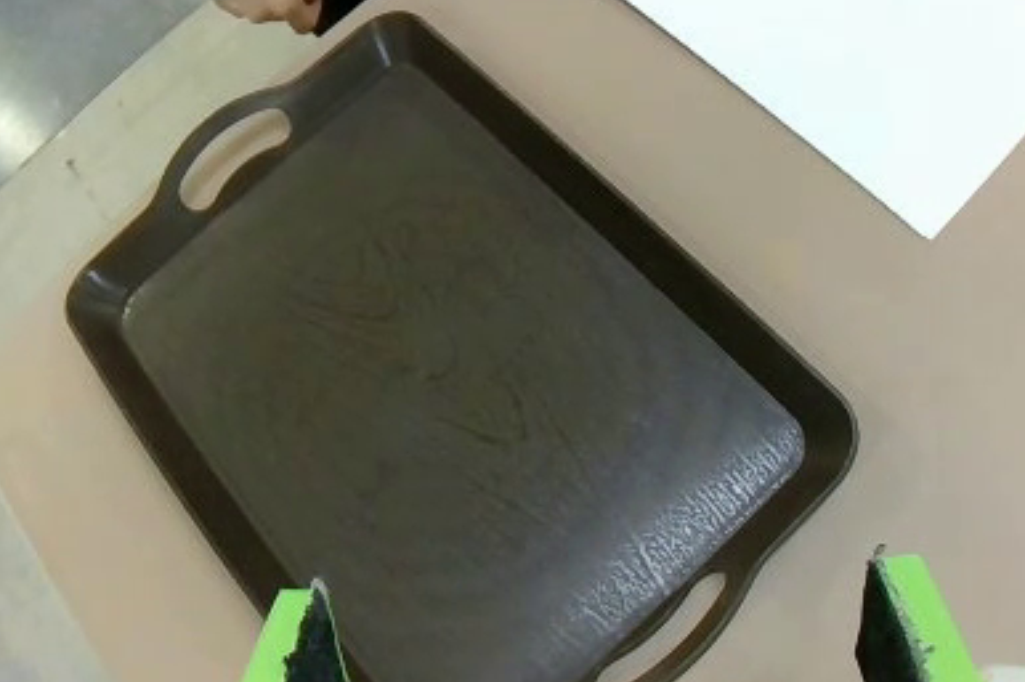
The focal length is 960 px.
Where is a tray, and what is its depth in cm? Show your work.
Location: (426, 375)
Opposite edges: (253, 601), (626, 202)
Span in pixels = √((626 − 253)² + (601 − 202)²) = 546 px
Real span ≈ 29.2 cm
Distance from the camera = focal length × real span ÷ span in pixels = 960 × 29.2 ÷ 546 = 51.3 cm
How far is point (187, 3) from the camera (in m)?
1.821
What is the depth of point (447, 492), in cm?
49.5
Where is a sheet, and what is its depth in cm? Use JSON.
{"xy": [904, 43], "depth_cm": 55.7}
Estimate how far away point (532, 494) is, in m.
0.489
